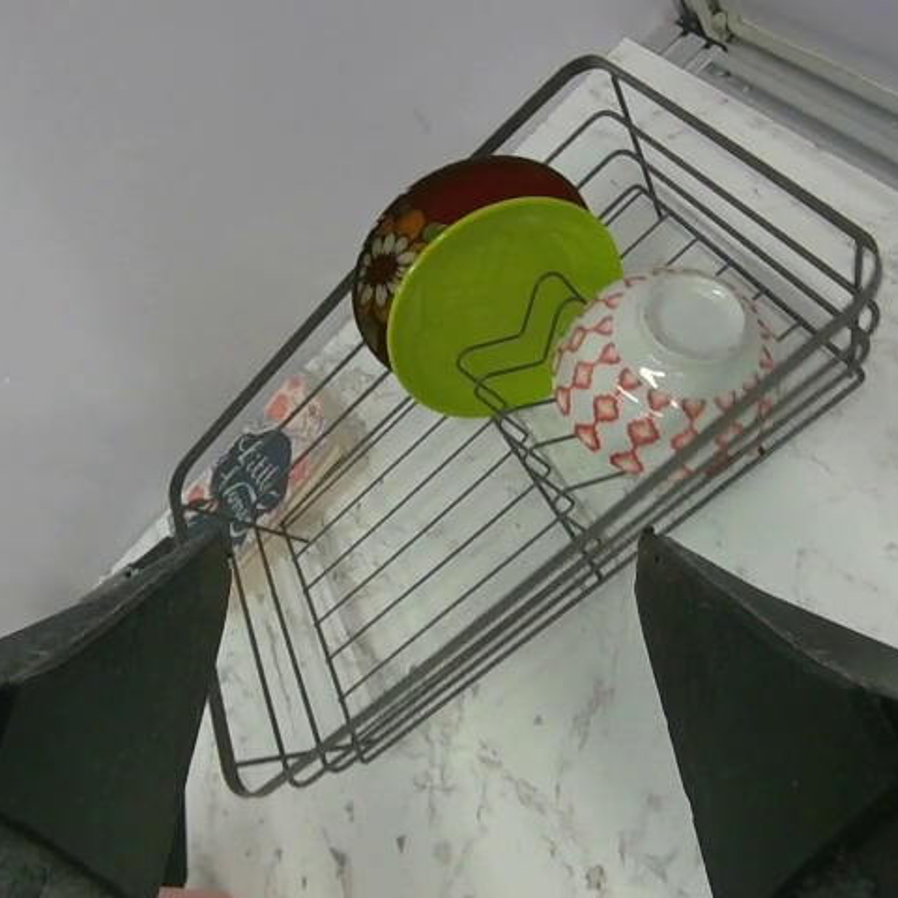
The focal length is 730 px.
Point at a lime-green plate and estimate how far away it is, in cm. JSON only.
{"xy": [466, 290], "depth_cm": 41.5}
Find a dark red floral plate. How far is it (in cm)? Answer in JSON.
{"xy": [470, 186], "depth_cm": 41.7}
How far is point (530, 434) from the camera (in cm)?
49.5
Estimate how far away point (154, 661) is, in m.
0.11
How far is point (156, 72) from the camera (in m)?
0.47
